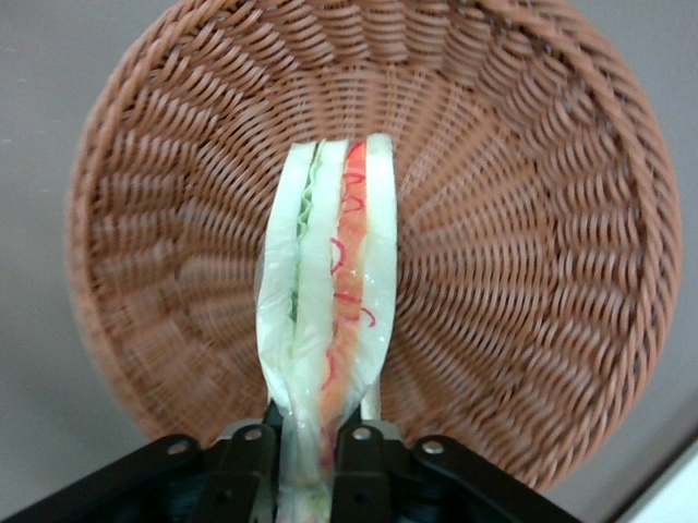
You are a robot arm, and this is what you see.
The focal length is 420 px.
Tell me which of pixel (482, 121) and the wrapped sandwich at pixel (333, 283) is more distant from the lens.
pixel (482, 121)
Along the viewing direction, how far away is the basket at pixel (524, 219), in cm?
22.6 centimetres
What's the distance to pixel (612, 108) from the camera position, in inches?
6.8 inches
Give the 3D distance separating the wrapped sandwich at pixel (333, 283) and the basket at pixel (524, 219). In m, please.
0.127 metres
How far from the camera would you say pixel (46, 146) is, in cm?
26.0 centimetres
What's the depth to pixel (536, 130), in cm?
20.8 centimetres
